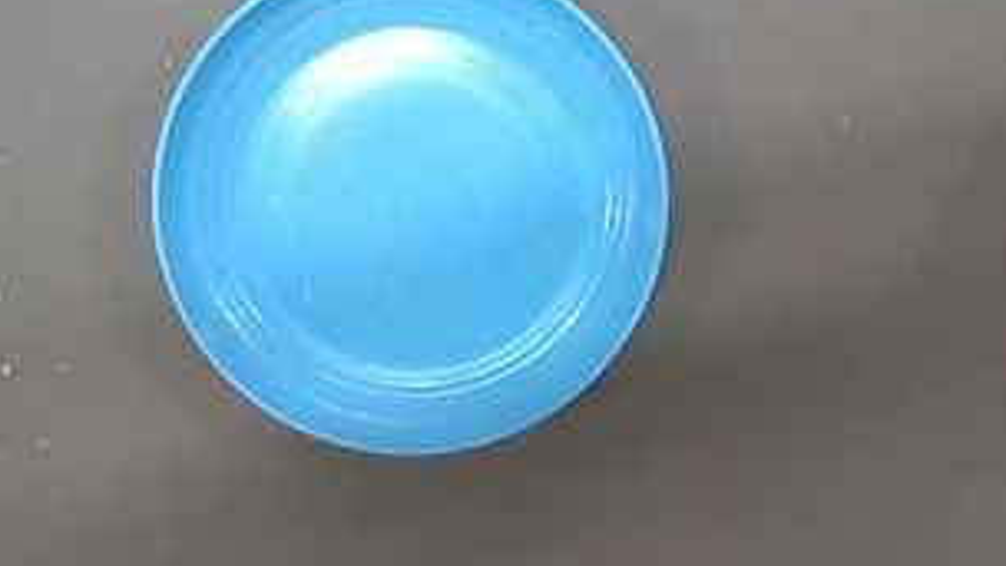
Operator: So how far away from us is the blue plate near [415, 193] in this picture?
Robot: Around 51.1 cm.
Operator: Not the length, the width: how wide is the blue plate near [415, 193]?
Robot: Around 19.9 cm.
